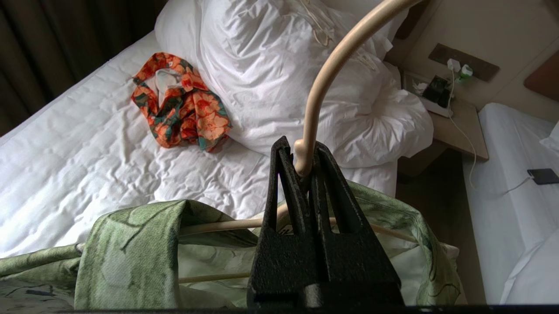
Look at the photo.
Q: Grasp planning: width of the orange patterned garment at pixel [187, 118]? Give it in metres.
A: 0.225 metres
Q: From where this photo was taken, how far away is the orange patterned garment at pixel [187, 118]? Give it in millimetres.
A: 858 millimetres
